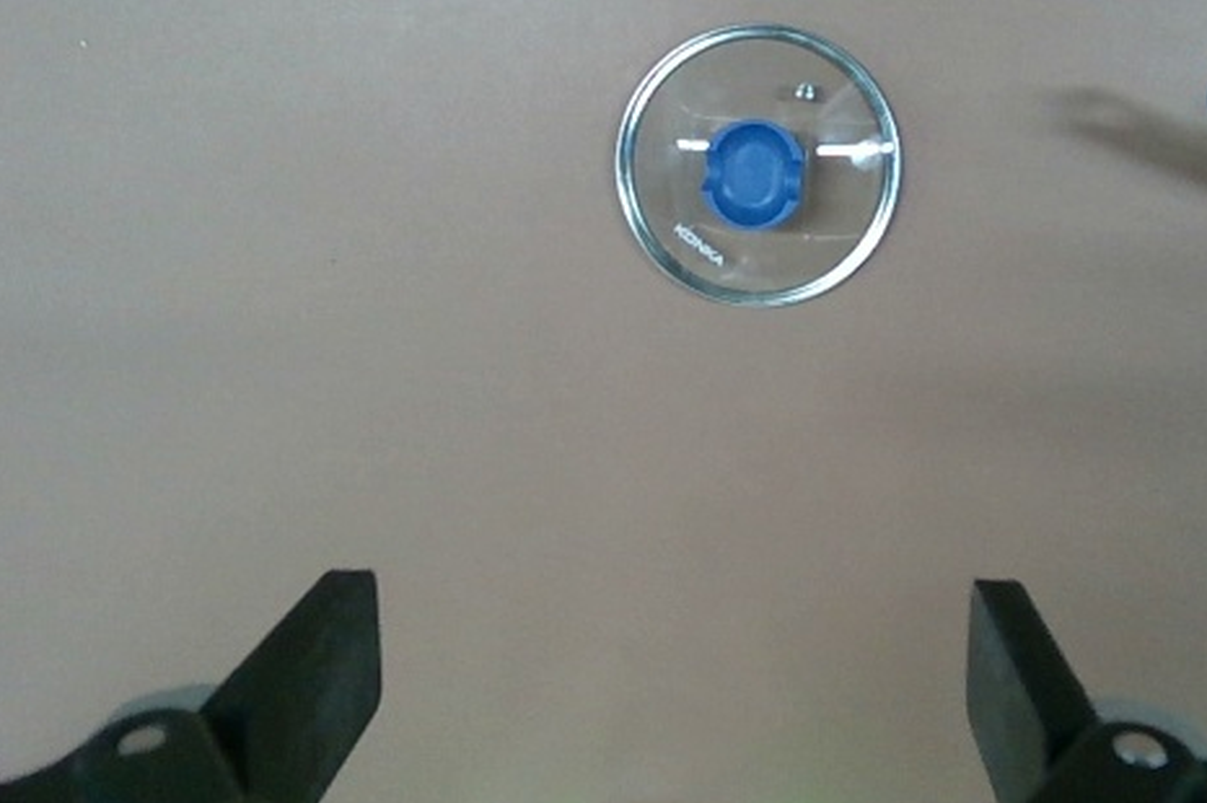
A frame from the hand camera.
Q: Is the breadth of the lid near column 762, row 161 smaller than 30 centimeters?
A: yes
